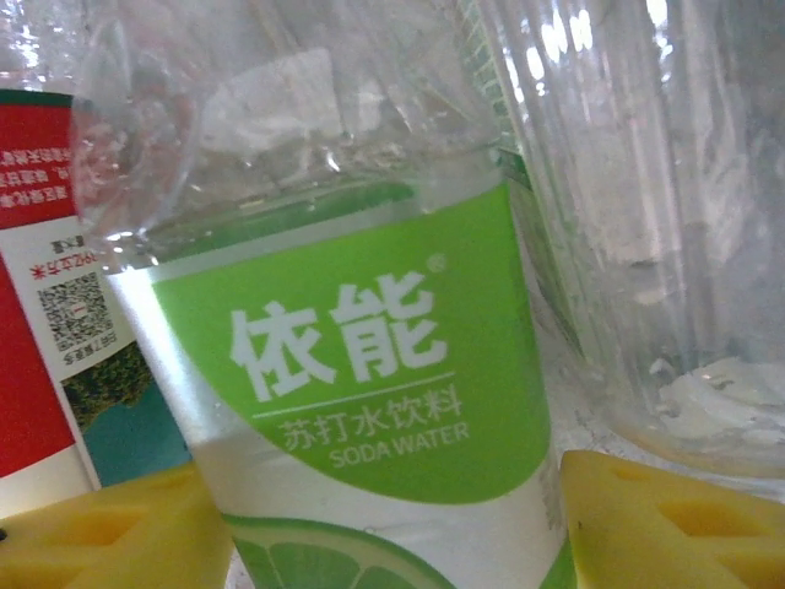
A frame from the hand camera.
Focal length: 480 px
> To correct an aim that landed on the green-labelled bottle at pixel (369, 356) when the red-labelled bottle at pixel (38, 244) was the target, which way in the image should it move, right or left?
A) left
B) right
A
> If the red-labelled bottle at pixel (38, 244) and the green-labelled bottle at pixel (369, 356) were accidentally swapped, on which side of the green-labelled bottle at pixel (369, 356) would the red-labelled bottle at pixel (38, 244) then be, left or right?
A) left
B) right
B
